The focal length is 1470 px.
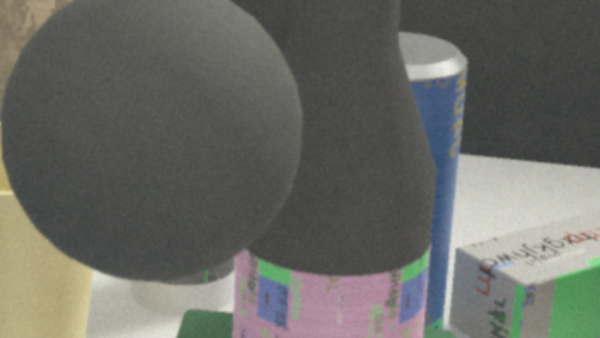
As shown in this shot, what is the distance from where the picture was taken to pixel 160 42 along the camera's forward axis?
296mm

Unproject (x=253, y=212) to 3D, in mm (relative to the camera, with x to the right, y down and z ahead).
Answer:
(-10, 9, 308)

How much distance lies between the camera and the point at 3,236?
541 millimetres

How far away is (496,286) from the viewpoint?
2.046 ft

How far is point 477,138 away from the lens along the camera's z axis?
0.966 meters

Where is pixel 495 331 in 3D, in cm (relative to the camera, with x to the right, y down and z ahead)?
(8.3, 6.9, 63.0)

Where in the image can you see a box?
(582, 268)

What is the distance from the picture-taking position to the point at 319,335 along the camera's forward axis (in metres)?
0.437

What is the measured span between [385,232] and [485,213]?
1.161 ft

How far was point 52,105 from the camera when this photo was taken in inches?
11.64

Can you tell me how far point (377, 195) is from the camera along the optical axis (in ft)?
1.389

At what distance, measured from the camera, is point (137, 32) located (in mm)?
297
